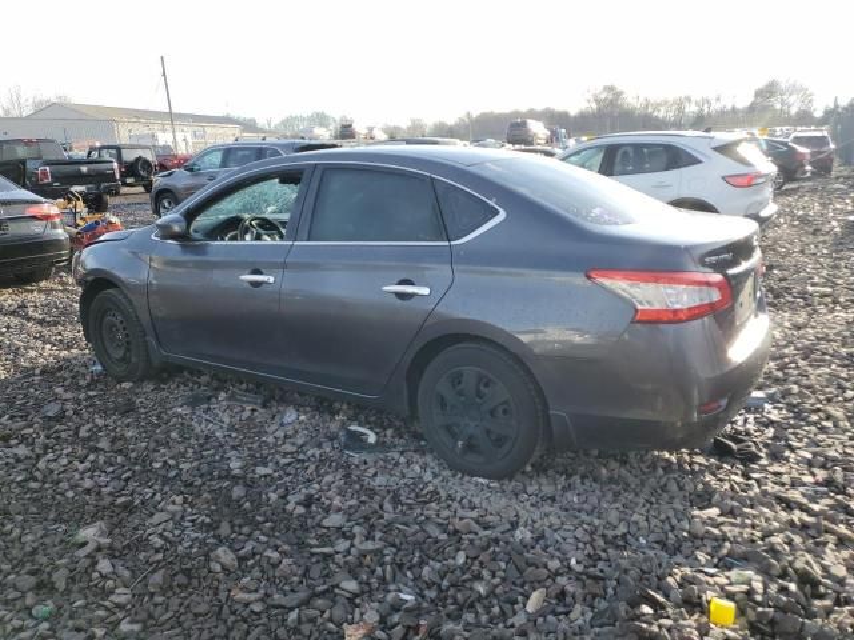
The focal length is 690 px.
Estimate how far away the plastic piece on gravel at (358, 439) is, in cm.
397.5
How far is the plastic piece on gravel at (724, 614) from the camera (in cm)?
251.4
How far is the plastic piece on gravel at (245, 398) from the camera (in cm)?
459.8
